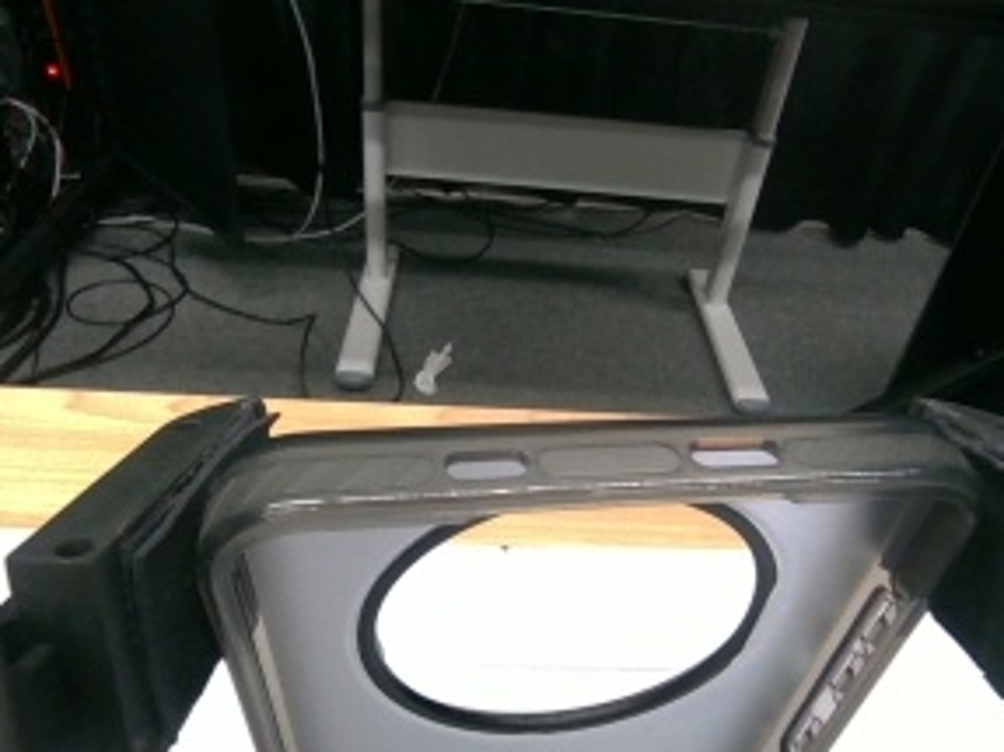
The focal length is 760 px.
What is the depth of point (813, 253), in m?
2.043
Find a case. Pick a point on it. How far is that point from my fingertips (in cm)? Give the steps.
Where the fingertips would meet: pixel (579, 463), depth: about 11.2 cm
Case: pixel (813, 638), depth: about 9.5 cm
Forward = object depth - fingertip depth = 9.5 - 11.2 = -1.7 cm
Right of the fingertips: about 2.8 cm
Down from the fingertips: about 2.1 cm
Distance = sqrt(forward^2 + right^2 + down^2) = sqrt((-1.7)^2 + 2.8^2 + 2.1^2) = 3.9 cm
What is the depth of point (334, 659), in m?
0.086
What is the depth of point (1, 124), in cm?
153.9
